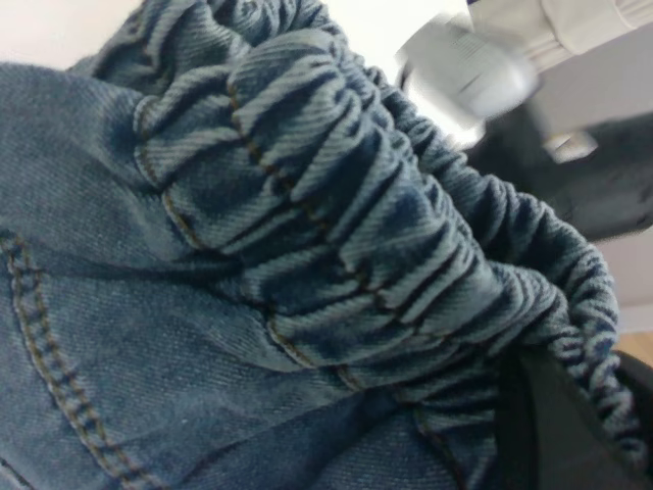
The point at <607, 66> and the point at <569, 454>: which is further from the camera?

The point at <607, 66>.

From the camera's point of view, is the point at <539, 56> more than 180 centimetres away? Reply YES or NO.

NO.

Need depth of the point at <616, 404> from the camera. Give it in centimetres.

10.9 centimetres.

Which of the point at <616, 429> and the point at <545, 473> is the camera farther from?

The point at <616, 429>.

